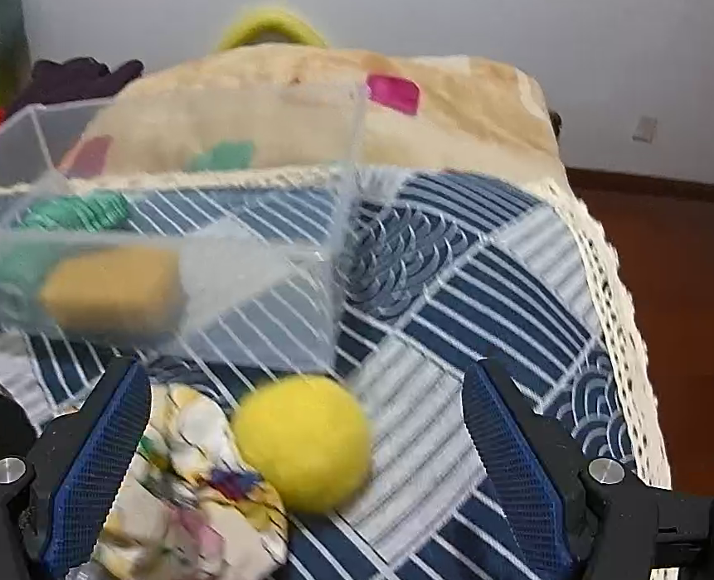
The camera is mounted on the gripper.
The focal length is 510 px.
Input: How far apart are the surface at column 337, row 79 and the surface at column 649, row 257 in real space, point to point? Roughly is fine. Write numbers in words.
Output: one hundred nineteen centimetres
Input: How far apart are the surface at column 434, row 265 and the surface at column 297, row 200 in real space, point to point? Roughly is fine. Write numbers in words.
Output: twelve centimetres
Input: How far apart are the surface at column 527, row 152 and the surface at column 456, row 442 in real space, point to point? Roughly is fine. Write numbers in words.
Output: sixty-one centimetres
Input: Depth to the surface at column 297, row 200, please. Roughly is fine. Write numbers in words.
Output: thirty-three centimetres
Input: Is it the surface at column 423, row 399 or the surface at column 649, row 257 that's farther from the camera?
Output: the surface at column 649, row 257
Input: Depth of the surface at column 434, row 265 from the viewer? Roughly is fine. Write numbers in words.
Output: twenty-five centimetres
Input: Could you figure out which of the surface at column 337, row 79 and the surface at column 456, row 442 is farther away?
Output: the surface at column 337, row 79
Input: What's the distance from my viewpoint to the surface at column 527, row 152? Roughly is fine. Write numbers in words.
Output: seventy centimetres
